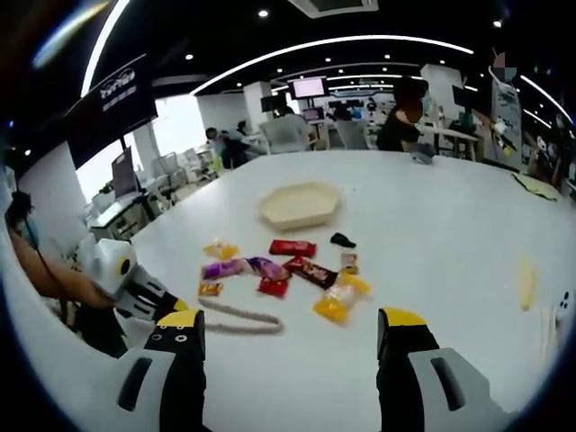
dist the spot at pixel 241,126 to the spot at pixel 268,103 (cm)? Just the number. 169.7
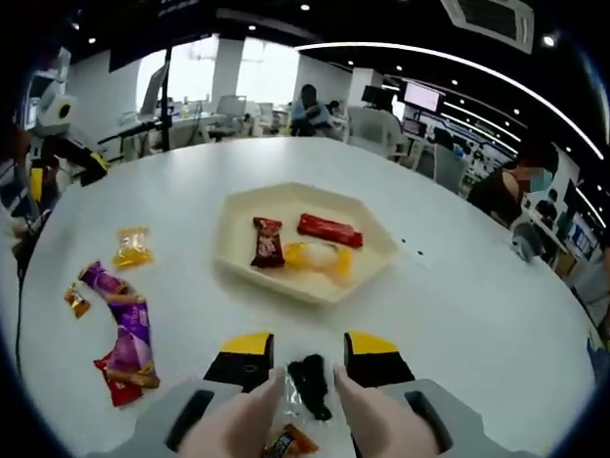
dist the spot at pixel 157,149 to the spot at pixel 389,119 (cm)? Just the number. 361.9
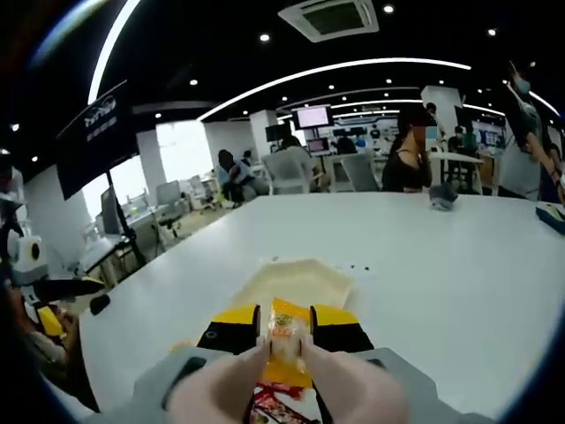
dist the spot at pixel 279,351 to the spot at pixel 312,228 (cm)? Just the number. 52.6
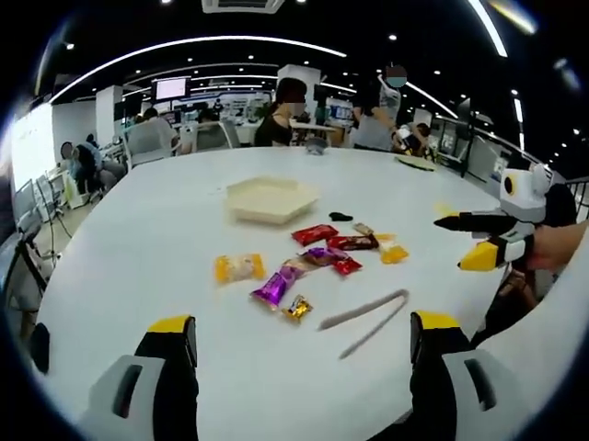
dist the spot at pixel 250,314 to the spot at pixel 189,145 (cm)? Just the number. 192.0
